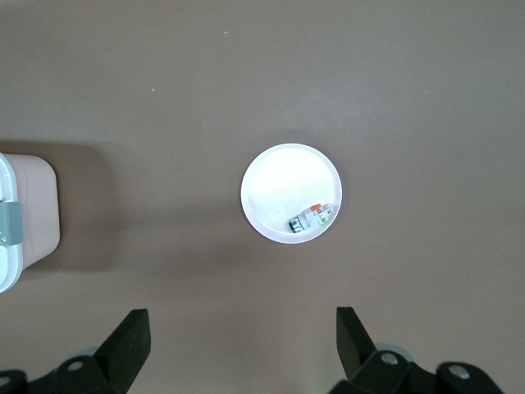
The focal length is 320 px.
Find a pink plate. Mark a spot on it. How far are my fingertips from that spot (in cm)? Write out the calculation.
Where the fingertips would meet: pixel (243, 314), depth: about 16.4 cm
Pink plate: pixel (271, 198), depth: about 58.0 cm
Ahead = object depth - fingertip depth = 58.0 - 16.4 = 41.6 cm
Right of the fingertips: about 2.3 cm
Down from the fingertips: about -6.0 cm
Straight-line distance = sqrt(ahead^2 + right^2 + down^2) = sqrt(41.6^2 + 2.3^2 + (-6.0)^2) = 42.1 cm
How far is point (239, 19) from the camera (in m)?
0.55
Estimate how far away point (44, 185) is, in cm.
56.3
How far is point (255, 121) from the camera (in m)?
0.58
